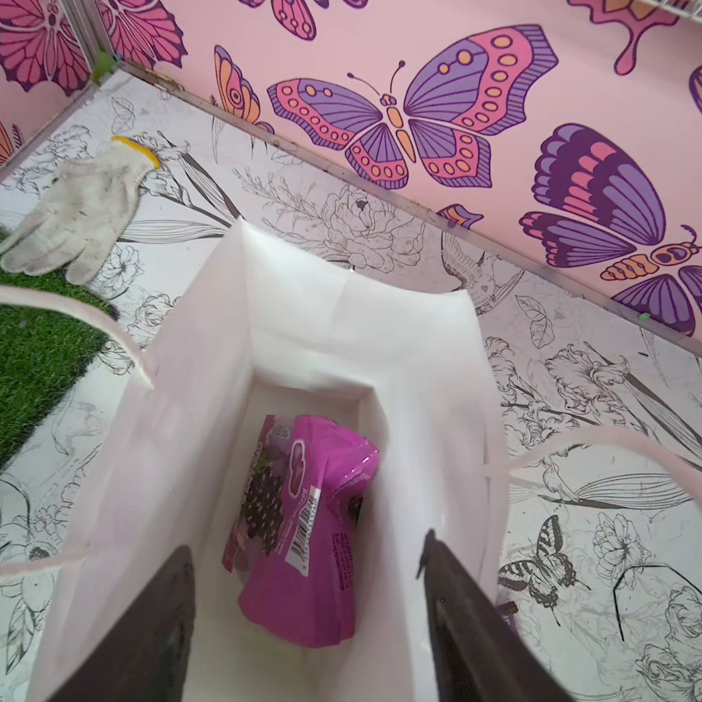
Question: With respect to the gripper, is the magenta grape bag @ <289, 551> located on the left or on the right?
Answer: left

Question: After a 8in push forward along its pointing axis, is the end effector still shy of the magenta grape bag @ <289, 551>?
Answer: no

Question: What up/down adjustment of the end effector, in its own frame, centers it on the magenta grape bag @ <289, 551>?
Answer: 5.3in down

